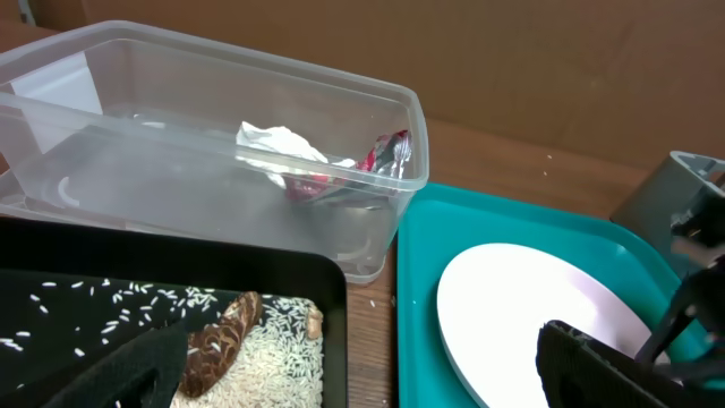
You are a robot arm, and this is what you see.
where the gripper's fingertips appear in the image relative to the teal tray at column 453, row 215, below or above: below
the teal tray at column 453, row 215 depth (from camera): 405 millimetres
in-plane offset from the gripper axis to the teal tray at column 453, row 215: right: 99 millimetres, down: 116 millimetres
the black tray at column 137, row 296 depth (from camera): 251 millimetres
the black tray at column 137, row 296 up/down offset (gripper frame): down: 94 millimetres
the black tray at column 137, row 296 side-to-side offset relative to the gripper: left: 155 millimetres
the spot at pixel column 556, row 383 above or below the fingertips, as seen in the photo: below
